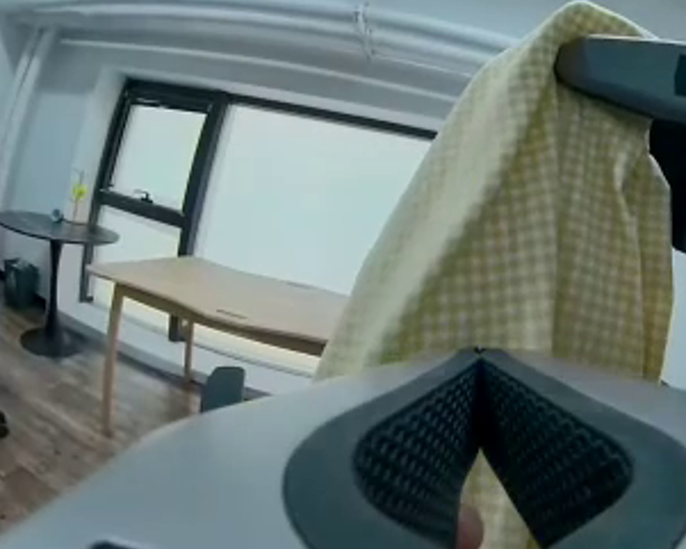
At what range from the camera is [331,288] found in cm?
245.1

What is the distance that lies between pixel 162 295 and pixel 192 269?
553 mm

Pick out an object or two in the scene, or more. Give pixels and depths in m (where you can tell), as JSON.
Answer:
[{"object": "long wooden table", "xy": [235, 292], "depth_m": 1.694}, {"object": "window", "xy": [290, 190]}]

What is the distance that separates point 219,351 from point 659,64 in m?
2.96

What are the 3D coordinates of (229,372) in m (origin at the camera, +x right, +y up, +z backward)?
(-0.294, -0.251, -0.941)

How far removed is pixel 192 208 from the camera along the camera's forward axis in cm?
254.0

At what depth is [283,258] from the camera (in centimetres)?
250.5

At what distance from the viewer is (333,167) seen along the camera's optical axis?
7.676 ft

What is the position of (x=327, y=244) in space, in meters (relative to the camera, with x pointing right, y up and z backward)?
(-0.110, 0.197, -2.420)

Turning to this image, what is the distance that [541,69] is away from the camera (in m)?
0.13

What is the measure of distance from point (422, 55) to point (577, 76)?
1748mm

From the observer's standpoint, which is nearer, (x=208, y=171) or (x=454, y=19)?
(x=454, y=19)

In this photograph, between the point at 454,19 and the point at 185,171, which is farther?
the point at 185,171

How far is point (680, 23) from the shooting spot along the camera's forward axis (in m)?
1.20

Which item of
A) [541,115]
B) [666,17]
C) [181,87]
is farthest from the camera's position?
[181,87]

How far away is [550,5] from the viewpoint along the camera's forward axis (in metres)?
1.44

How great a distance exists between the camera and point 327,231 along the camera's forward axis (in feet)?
7.90

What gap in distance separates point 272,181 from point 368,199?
0.69 m
